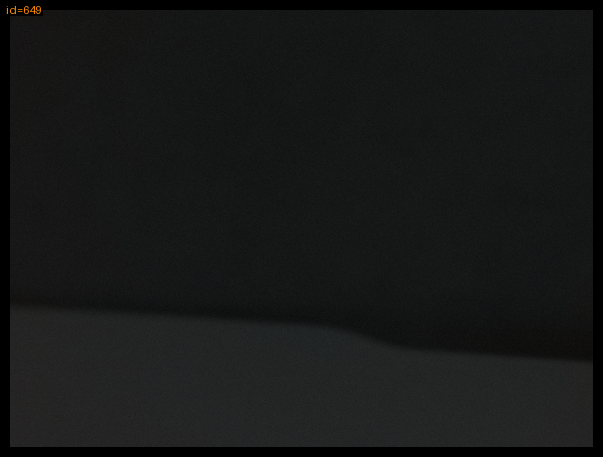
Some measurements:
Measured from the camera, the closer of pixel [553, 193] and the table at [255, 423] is the table at [255, 423].
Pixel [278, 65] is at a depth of 446 mm.
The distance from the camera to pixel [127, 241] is 476 mm.
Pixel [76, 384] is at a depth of 425 mm.
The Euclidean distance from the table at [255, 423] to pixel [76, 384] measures 101 mm.
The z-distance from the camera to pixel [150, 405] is 419 mm.
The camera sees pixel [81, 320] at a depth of 480 mm.
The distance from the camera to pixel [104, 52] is 427 mm.
